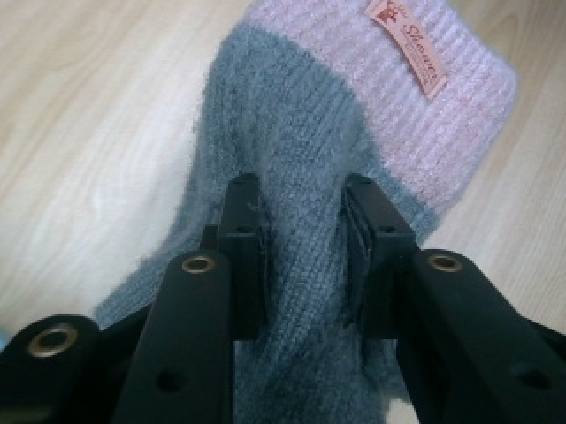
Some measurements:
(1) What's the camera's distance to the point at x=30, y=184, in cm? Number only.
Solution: 22.3
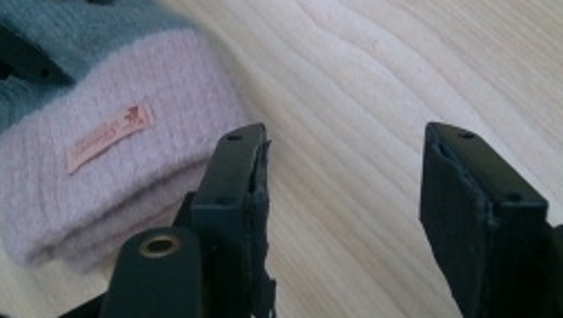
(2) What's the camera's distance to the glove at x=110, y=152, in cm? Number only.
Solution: 16.2
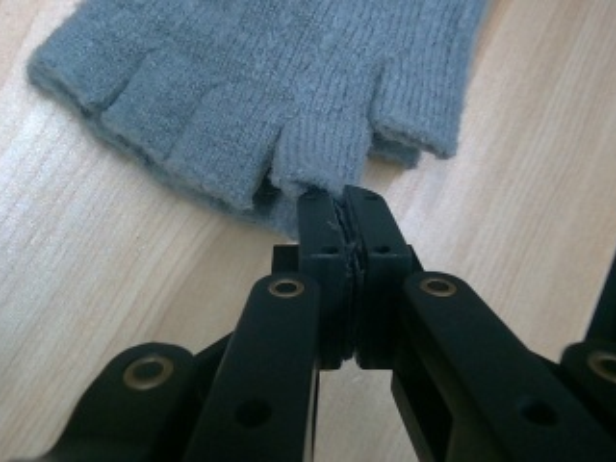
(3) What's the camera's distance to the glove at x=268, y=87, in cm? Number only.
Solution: 11.9
